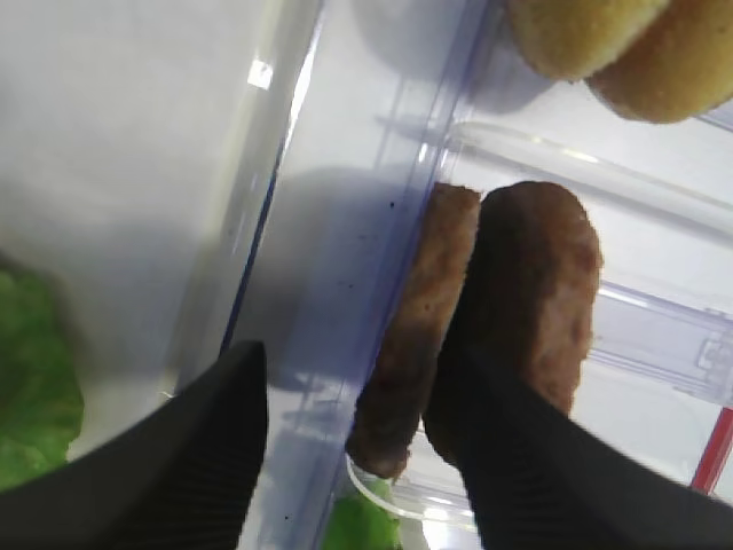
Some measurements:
How much distance separates the camera from the red strip? (in centimetres) Answer: 25.9
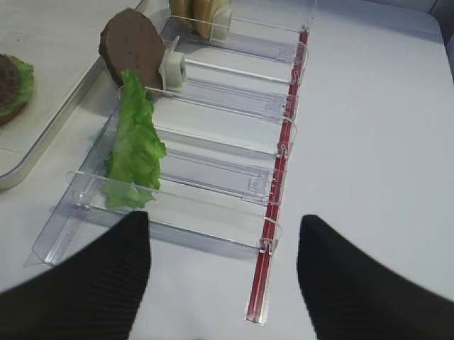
How much distance separates the camera from the red strip? (in centimetres) Answer: 29.3
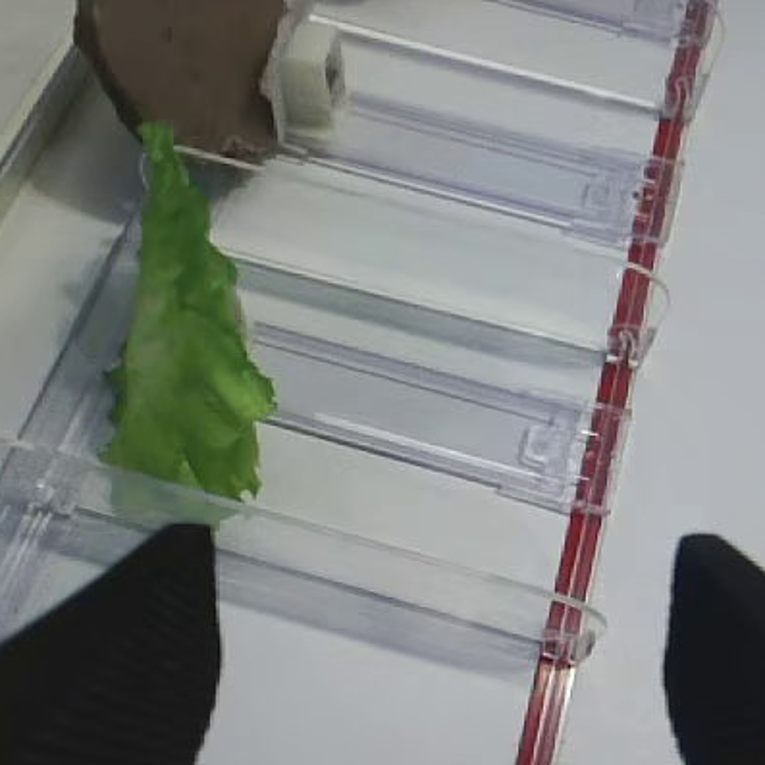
How much distance separates the camera from the red strip? (in centimetres) Answer: 28.6
